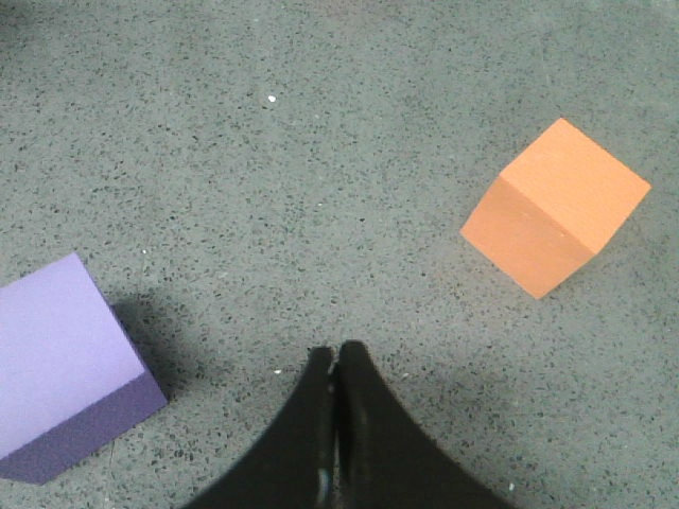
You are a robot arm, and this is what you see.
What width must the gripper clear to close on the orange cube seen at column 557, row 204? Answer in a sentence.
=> That'd be about 5.9 centimetres.
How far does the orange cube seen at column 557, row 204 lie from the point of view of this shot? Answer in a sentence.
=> The orange cube seen at column 557, row 204 sits about 26.1 centimetres away.
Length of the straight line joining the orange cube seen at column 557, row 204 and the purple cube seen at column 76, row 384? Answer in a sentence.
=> That's roughly 22.7 centimetres.
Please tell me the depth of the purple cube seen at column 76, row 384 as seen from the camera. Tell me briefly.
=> Looks like 19.2 centimetres.
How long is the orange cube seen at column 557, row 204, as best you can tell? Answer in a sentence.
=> It's 8.3 centimetres long.
